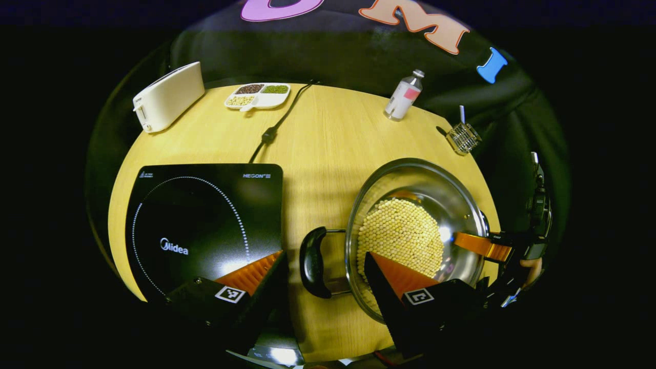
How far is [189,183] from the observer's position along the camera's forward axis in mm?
158

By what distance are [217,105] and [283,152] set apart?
280 millimetres

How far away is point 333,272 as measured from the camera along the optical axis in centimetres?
19.1

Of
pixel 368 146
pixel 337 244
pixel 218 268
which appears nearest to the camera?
pixel 218 268

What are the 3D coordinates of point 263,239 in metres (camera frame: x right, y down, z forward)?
(-0.066, 0.060, 0.151)

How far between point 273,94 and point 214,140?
211 millimetres

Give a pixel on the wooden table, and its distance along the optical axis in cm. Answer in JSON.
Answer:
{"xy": [328, 143], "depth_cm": 30.8}

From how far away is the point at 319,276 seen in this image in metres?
0.129

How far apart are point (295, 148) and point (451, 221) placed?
1.061 feet

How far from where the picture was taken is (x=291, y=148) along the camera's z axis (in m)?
0.284

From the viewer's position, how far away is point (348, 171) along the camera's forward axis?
282 millimetres

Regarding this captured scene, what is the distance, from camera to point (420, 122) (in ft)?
1.513

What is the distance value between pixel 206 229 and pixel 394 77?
68.0 centimetres

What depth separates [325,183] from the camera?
0.260 meters

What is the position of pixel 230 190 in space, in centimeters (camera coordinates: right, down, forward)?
(-11.4, 0.5, 16.9)

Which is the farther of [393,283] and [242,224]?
[242,224]

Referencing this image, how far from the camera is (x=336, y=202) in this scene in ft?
0.807

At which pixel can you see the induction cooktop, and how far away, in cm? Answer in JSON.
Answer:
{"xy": [200, 220], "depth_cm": 14.1}

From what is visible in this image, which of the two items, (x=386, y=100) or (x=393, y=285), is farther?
(x=386, y=100)
